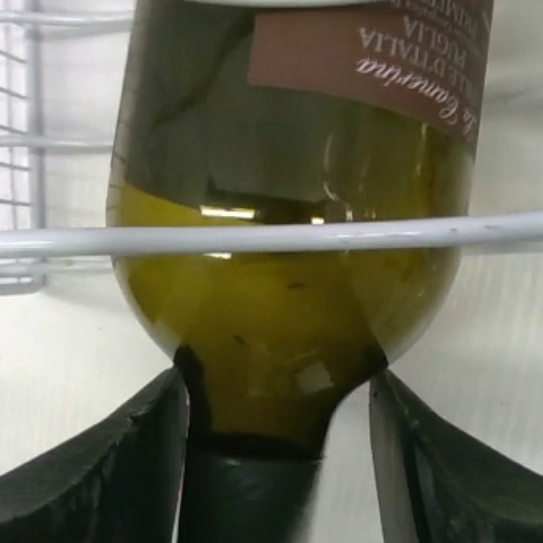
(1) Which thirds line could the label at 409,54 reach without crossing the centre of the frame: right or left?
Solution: right
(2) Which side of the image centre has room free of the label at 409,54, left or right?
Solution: left
